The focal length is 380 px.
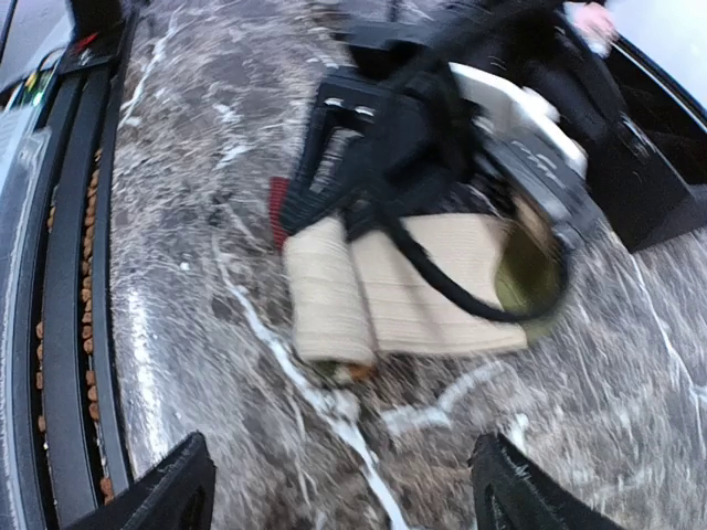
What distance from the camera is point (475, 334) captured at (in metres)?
0.184

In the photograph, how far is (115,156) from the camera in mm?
218

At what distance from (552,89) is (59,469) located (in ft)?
1.043

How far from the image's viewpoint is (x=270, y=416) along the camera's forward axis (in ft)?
0.485

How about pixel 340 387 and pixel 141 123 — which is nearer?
pixel 340 387

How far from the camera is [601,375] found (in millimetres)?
180

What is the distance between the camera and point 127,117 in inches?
9.51

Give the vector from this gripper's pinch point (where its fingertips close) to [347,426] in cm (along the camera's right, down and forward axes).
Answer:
(0.1, 1.6, 5.7)

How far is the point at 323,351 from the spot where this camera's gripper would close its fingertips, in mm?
58

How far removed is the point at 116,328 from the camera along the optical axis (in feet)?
0.512

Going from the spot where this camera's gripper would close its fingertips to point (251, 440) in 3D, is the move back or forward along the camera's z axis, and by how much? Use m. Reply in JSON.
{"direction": "forward", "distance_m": 0.047}

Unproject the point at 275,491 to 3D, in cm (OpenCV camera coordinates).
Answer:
(-2.7, 9.0, 13.0)

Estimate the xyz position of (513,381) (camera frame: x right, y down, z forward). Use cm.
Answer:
(8.6, 5.9, 17.2)

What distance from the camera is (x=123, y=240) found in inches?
7.20

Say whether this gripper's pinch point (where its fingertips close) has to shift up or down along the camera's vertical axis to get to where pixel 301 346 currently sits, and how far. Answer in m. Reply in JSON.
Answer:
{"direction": "up", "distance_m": 0.019}

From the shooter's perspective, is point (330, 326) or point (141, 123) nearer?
point (330, 326)

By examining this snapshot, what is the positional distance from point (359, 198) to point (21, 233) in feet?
0.663

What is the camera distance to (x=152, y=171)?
8.43 inches

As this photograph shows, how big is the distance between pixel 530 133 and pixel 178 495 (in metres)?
0.163

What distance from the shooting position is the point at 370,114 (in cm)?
16.3

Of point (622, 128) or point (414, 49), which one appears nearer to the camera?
point (414, 49)

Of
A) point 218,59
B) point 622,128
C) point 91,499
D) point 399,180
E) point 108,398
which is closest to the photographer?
point 91,499

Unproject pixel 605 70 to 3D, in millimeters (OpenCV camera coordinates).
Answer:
(159, -119, 170)

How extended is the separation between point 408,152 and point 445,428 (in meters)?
0.124

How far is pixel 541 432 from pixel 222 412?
15.1cm

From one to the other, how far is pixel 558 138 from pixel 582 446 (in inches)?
6.01

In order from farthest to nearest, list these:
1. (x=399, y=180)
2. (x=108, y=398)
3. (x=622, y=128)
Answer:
(x=622, y=128)
(x=399, y=180)
(x=108, y=398)
